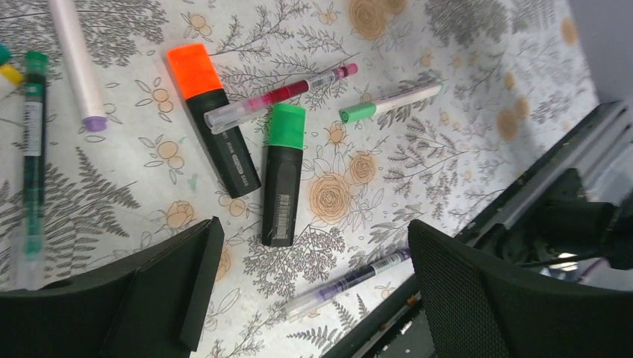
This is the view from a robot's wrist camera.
1. Which half of the photo, left or right, would you crop off to get rid of the white marker at (78, 60)?
(A) right (B) left
B
2. If the white marker at (78, 60) were mistakenly moved to exactly where the orange-capped black highlighter at (189, 60) is, would it shift to the right or left?
(A) right (B) left
A
3. After a quarter turn to the right, which edge would the orange-capped black highlighter at (189, 60) be closer to, the bottom or top?
(A) bottom (B) top
B
